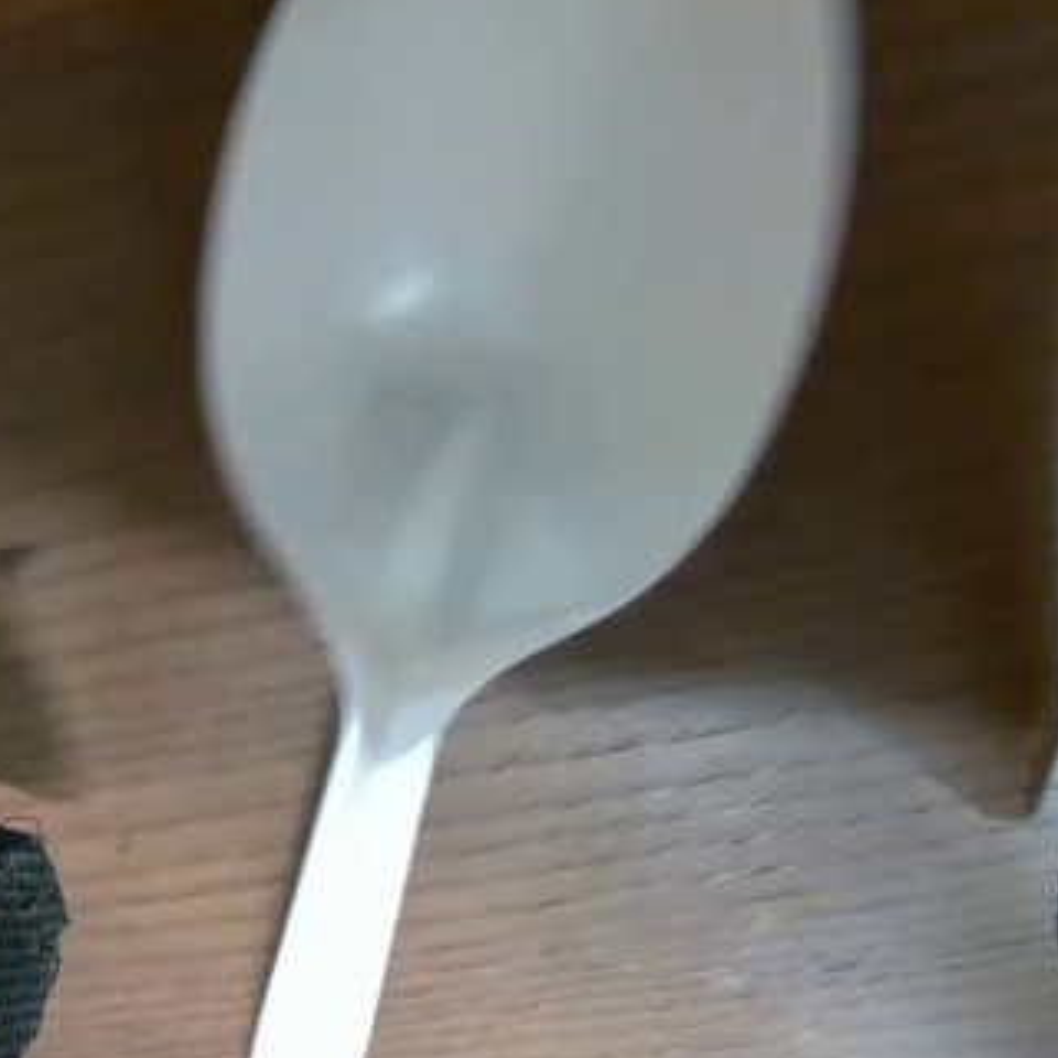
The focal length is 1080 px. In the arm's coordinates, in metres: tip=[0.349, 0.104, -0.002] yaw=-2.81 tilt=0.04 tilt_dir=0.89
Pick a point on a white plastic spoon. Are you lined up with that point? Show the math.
White plastic spoon: at (543, 143)
Spot straight below the gripper: (541, 811)
Gap right in the image ≈ 0.000 m
Gap up in the image ≈ 0.062 m
Image right, in the arm's axes = (cos(yaw), sin(yaw)) = (cos(-2.81), sin(-2.81)) = (-0.946, -0.326)
Image up, in the arm's axes = (-sin(yaw), cos(yaw)) = (0.326, -0.946)
Move = gap right × image right + gap up × image up = 0.000 × (-0.946, -0.326) + 0.062 × (0.326, -0.946) = (0.020, -0.059) m
New position = tip + move = (0.349, 0.104) + (0.020, -0.059) = (0.369, 0.045) m
Distance to move = √(0.020² + (-0.059)²) = 0.062 m
Lined up (within 0.02 m)? 0.062 ≥ 0.02, so no
